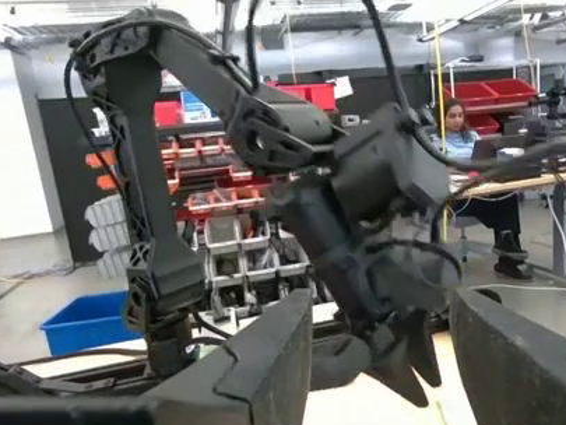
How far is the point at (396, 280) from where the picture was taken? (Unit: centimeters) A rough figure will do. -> That's 31 centimeters.
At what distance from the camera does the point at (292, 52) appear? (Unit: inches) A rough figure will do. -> Approximately 195 inches.
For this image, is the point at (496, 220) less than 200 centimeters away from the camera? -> no
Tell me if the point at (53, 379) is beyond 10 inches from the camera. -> yes
